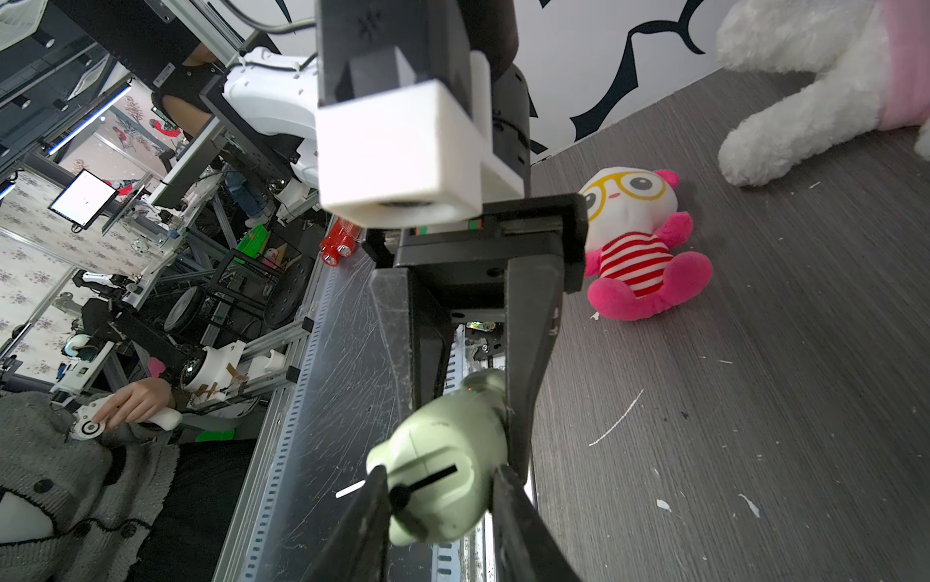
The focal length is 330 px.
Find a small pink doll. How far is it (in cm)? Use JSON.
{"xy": [634, 246], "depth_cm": 34.6}
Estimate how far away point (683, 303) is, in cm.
35.8
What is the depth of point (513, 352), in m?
0.12
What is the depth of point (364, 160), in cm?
6.7
